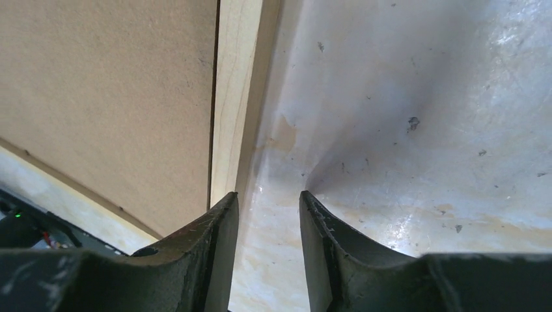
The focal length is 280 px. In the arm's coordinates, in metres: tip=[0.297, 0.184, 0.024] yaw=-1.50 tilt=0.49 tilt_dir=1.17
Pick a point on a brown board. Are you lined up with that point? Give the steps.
Brown board: at (106, 61)
Where the gripper would land: (277, 183)
Offset right in the image: about -0.101 m
Offset up in the image: about 0.055 m
Image right, in the arm's axes = (cos(yaw), sin(yaw)) = (cos(-1.50), sin(-1.50)) = (0.071, -0.997)
Image up, in the arm's axes = (-sin(yaw), cos(yaw)) = (0.997, 0.071)
Move = offset right * image right + offset up * image up = -0.101 * (0.071, -0.997) + 0.055 * (0.997, 0.071) = (0.048, 0.105) m
New position = tip + move = (0.297, 0.184) + (0.048, 0.105) = (0.345, 0.289) m
Length of the move = sqrt(0.048^2 + 0.105^2) = 0.115 m
Lined up (within 0.02 m)? 0.115 >= 0.02, so no
